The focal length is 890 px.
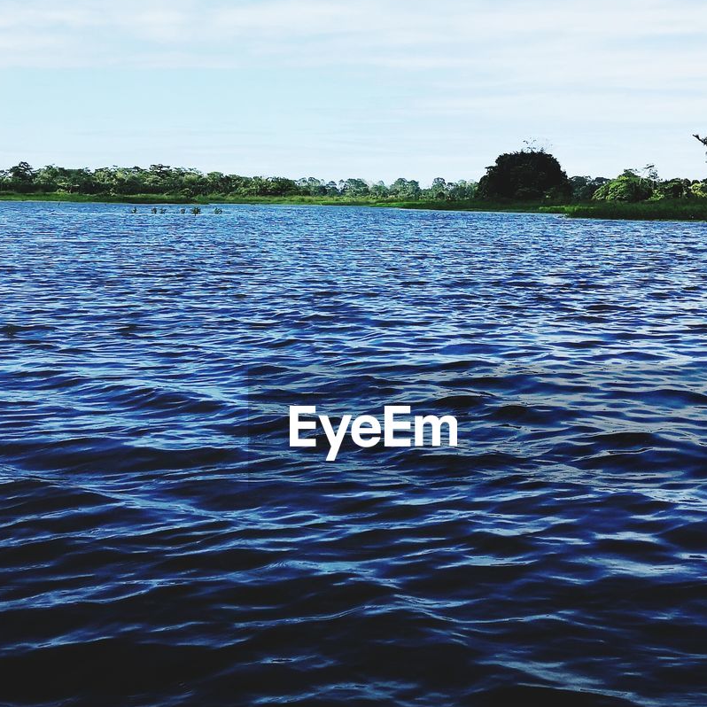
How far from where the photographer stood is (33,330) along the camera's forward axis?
75.1ft

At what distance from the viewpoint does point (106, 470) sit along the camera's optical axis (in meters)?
10.9

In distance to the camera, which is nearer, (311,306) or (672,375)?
(672,375)

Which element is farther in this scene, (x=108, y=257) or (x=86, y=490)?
(x=108, y=257)

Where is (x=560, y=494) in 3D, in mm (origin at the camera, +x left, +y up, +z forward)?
(-2326, -1587, 9839)

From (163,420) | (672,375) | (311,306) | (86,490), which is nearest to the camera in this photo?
(86,490)

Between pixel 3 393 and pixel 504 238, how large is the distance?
194 feet

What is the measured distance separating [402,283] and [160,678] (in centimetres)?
3063

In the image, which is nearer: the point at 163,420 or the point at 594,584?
the point at 594,584

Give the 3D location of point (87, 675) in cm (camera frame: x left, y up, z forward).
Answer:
(184, -224, 620)

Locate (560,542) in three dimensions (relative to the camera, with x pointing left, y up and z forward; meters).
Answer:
(-1.99, -1.82, 8.39)

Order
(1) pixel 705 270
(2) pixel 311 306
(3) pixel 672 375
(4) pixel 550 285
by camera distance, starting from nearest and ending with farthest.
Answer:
1. (3) pixel 672 375
2. (2) pixel 311 306
3. (4) pixel 550 285
4. (1) pixel 705 270

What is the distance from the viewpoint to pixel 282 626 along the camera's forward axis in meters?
6.83

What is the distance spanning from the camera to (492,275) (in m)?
39.4

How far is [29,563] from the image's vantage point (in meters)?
8.16

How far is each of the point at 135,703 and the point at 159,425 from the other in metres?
7.50

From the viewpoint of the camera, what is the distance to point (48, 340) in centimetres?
2109

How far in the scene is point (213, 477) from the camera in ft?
34.8

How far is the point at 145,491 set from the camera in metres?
10.1

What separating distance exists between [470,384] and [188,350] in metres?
7.04

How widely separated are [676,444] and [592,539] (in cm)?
393

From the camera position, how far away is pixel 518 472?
1078 centimetres

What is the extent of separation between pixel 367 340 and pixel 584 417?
28.4ft
